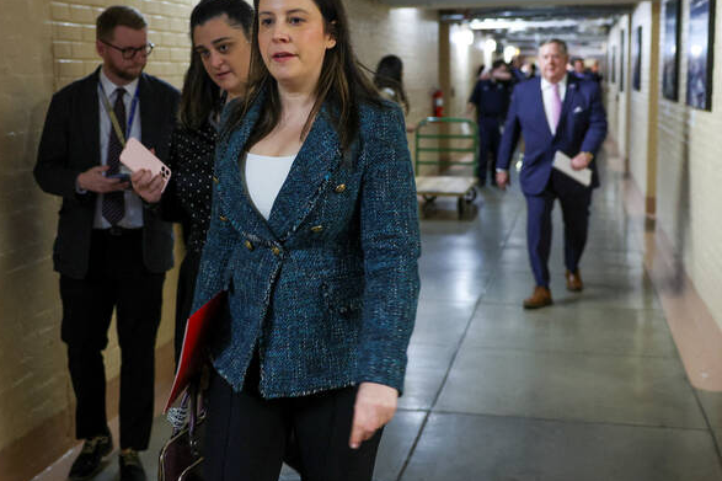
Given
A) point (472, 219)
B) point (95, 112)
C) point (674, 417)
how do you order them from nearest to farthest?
point (95, 112) → point (674, 417) → point (472, 219)

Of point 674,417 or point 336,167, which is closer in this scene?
point 336,167

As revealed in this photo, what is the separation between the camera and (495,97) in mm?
13113

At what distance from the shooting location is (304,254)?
70.7 inches

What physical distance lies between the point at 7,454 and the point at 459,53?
1630 cm

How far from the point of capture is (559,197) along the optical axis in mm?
6153

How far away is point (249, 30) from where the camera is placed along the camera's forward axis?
8.88 ft

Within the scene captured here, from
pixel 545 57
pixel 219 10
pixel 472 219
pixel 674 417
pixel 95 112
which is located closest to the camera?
pixel 219 10

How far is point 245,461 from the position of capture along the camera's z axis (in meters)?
1.83

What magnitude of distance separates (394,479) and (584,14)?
14858mm

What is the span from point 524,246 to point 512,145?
1.75 meters

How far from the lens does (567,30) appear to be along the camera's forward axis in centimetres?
2542

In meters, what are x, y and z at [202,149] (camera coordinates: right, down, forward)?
(-0.47, -0.27, 2.64)

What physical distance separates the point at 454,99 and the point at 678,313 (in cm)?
1191

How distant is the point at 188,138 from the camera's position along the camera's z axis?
8.70 ft

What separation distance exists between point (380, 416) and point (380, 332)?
157 mm

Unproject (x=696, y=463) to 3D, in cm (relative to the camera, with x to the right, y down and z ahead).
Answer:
(132, 88, 359)

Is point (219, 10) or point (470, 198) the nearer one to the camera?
point (219, 10)

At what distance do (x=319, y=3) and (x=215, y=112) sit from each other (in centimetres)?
93

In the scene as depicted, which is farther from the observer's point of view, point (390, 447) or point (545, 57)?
point (545, 57)

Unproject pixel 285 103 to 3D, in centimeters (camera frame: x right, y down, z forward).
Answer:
(-16, -30, 194)

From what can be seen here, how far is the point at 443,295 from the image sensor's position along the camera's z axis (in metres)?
6.46

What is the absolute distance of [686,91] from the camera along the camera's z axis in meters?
6.48
